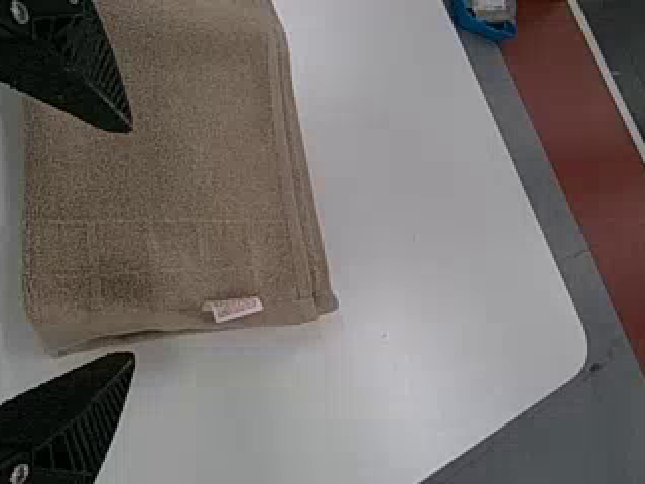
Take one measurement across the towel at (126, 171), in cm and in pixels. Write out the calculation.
Actual size: about 17.2 cm
Edge pixels: (27, 184), (303, 150)
Apparent size = sqrt((303 - 27)^2 + (184 - 150)^2) = 278 px
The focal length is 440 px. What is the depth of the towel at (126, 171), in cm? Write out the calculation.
Depth = focal length * actual size / apparent size = 440 * 17.2 / 278 = 27.2 cm
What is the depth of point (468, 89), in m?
0.434
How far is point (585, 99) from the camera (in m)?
2.268
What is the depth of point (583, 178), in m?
2.045
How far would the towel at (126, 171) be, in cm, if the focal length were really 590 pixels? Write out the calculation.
Depth = focal length * actual size / apparent size = 590 * 17.2 / 278 = 36.5 cm
